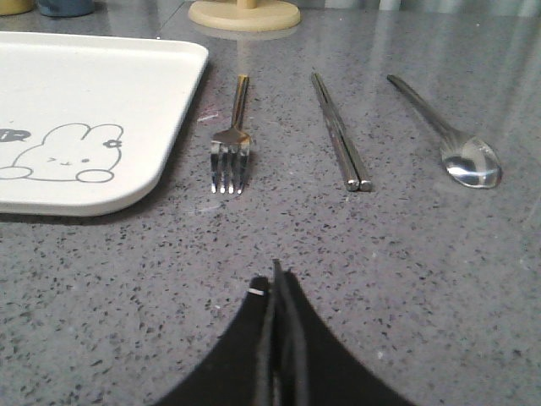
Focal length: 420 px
Checking the tray located at (85, 118) against the fork located at (230, 144), the one with less depth is the fork.
The camera sees the spoon located at (456, 144) at a depth of 28.0 cm.
The z-distance from the camera to pixel (25, 382) is 14.1 cm.
As far as I can tell, pixel (224, 260) is 19.0 cm from the camera.
Pixel (387, 392) appears at a camera distance of 6.4 cm.
Comparing pixel (76, 112) and pixel (34, 233), the smaller distance from the camera belongs to pixel (34, 233).
Between the fork located at (230, 144) and pixel (521, 113), the distance is 25.1 cm.
